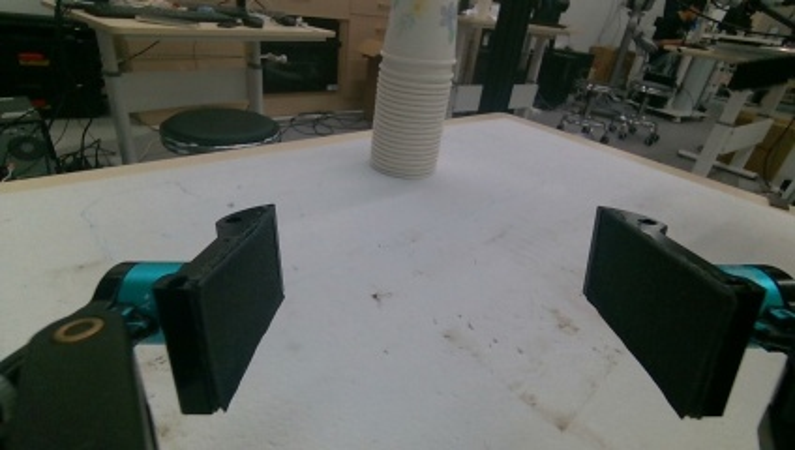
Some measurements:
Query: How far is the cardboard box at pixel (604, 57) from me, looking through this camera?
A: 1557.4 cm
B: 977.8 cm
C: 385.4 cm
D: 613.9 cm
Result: C
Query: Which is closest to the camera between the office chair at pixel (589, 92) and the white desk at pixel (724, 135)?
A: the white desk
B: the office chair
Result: A
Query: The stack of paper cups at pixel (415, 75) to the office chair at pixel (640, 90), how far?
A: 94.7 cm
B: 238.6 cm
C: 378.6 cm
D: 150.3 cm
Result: C
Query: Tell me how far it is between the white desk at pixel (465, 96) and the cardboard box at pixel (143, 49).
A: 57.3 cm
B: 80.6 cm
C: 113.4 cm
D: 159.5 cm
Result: D
